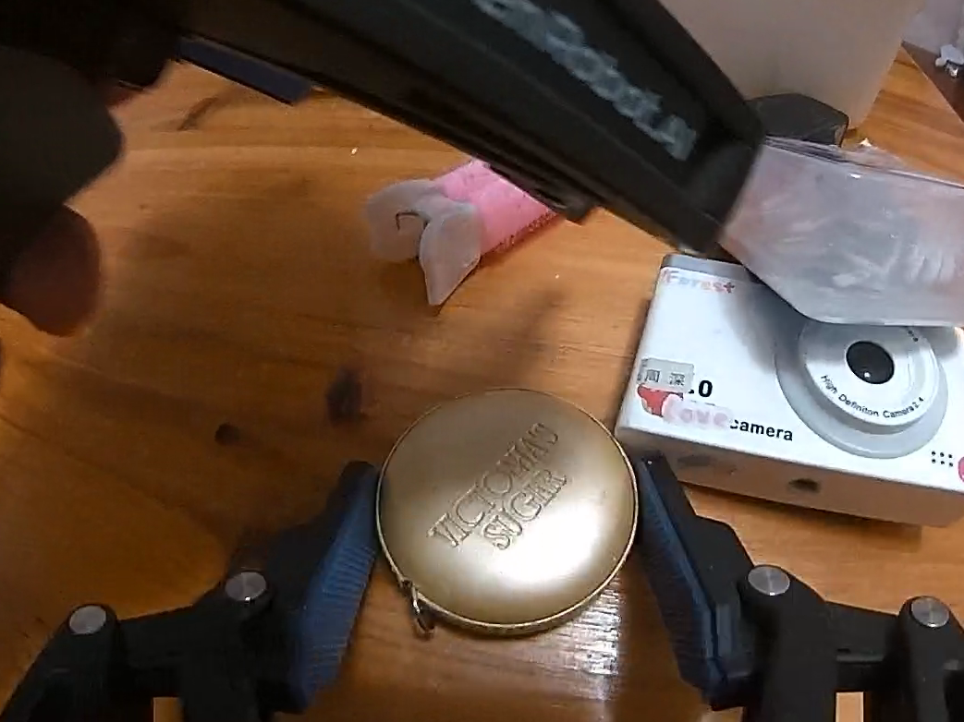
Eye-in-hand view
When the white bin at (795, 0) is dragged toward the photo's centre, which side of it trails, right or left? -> right
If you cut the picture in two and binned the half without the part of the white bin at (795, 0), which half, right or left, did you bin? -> left
